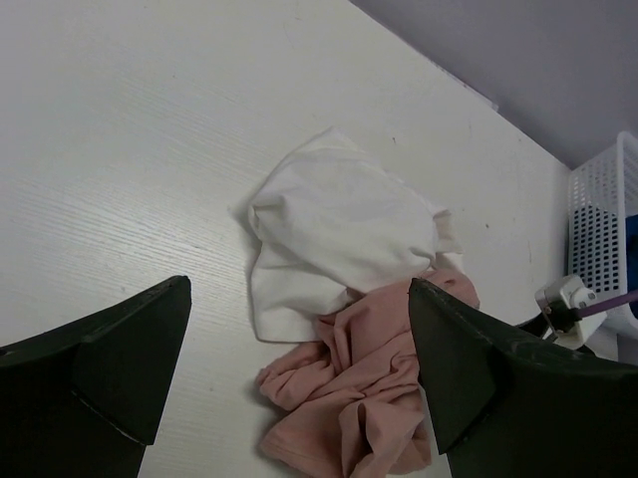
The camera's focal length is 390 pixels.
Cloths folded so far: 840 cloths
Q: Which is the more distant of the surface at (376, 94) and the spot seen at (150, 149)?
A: The surface at (376, 94), it's more distant.
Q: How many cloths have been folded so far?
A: So far, 840 cloths have been folded.
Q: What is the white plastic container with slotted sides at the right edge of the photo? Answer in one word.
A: Basket
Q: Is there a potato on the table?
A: No, there is no potato on the table.
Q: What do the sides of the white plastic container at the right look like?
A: Its sides are covered with a grid of small slots or holes.
